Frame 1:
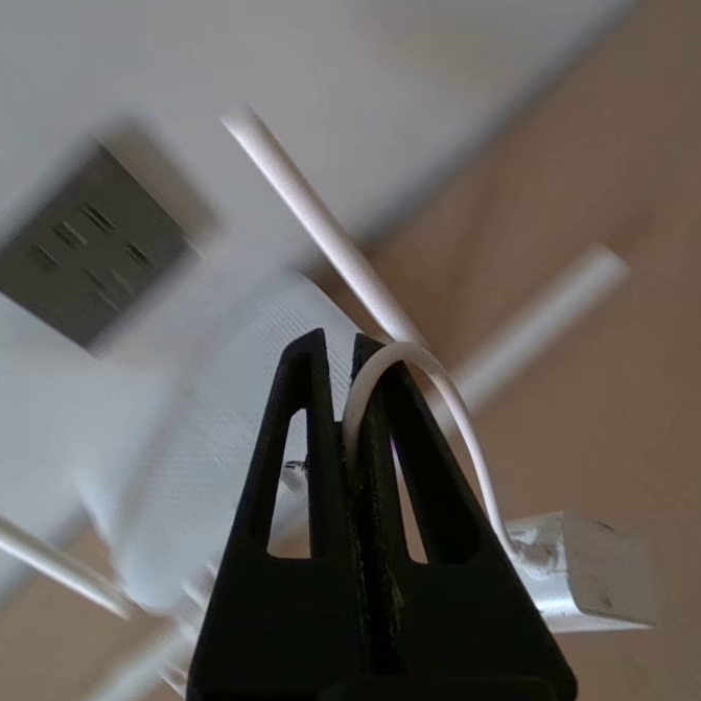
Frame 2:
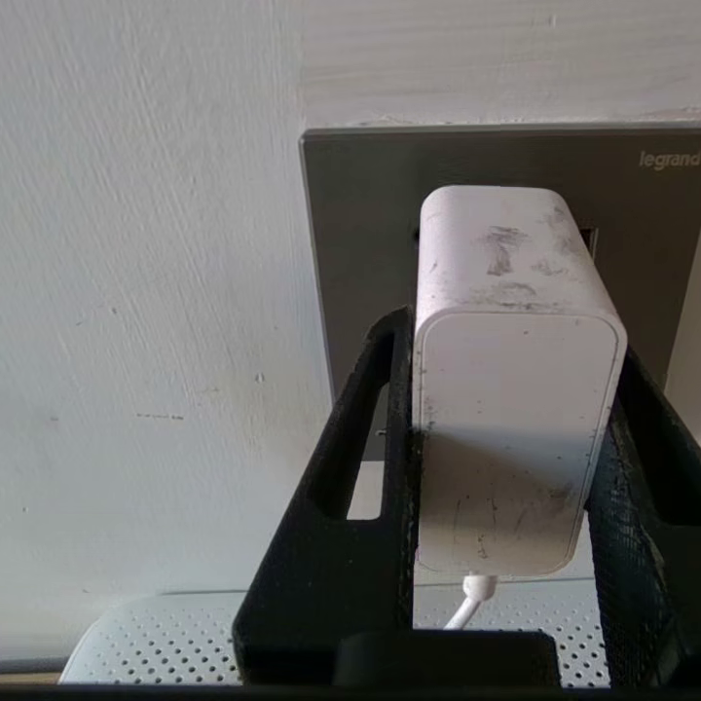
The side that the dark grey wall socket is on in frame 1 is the left.
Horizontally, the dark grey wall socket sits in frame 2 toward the right.
